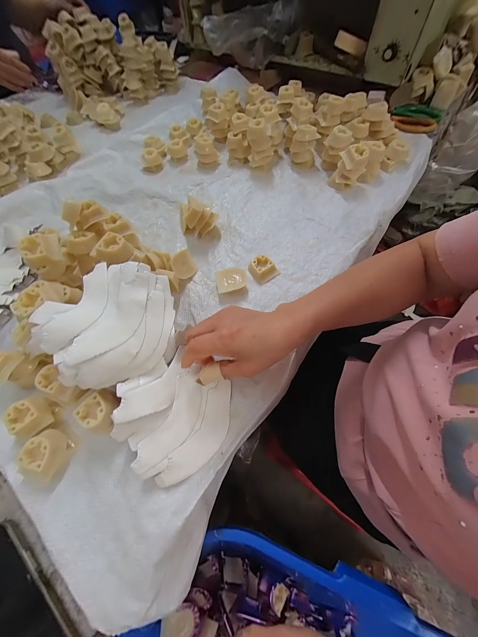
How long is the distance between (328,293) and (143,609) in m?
0.349

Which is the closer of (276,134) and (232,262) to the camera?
(232,262)

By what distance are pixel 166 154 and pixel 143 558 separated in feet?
2.222

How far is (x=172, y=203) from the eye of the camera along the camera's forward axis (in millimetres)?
452

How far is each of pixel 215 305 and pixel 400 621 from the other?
1.395 ft

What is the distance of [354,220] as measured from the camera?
40.3 centimetres

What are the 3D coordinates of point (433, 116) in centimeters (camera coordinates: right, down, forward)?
(45.0, -46.9, 53.7)

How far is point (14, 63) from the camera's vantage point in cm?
66.5

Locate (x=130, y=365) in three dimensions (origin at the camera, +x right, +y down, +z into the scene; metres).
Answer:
(-0.115, 0.050, 0.246)

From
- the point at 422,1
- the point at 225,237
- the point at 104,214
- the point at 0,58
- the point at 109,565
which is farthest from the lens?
the point at 0,58

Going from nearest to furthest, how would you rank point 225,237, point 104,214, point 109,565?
1. point 109,565
2. point 104,214
3. point 225,237

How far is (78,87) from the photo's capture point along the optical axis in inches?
26.66

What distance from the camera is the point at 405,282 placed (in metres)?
0.258

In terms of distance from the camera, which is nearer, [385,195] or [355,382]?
[355,382]

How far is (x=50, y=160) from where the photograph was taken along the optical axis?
1.663 feet

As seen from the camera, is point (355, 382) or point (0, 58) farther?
point (0, 58)

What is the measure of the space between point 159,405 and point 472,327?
0.298 meters

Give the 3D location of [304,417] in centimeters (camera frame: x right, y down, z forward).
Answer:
(11.3, 17.0, 40.0)

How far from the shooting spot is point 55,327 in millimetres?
239

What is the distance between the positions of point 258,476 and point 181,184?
951mm

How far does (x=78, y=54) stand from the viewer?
633mm

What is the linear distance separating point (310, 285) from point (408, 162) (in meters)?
0.365

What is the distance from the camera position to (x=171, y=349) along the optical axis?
0.861 ft
